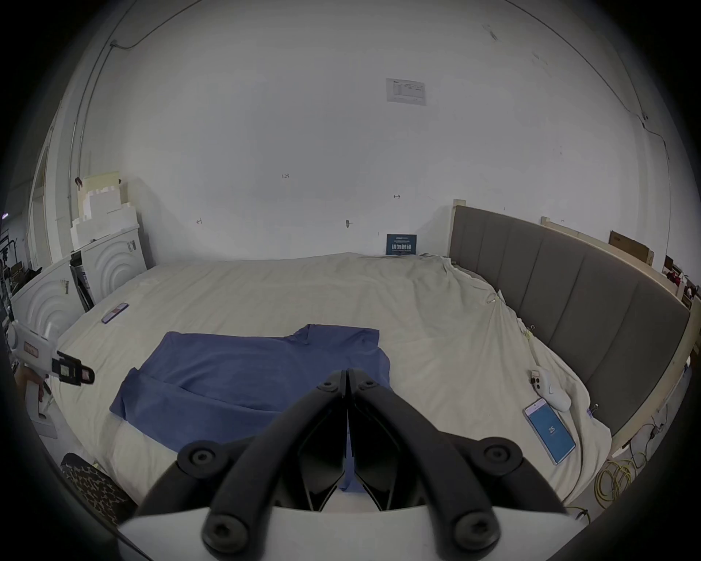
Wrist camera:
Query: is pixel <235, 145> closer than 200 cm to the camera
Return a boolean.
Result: True
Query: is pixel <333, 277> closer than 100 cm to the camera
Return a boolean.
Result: True
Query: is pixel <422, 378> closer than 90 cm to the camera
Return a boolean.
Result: True
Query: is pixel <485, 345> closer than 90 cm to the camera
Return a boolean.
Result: True
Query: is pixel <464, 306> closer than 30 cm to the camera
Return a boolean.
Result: False
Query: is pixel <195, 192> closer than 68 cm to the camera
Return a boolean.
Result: False
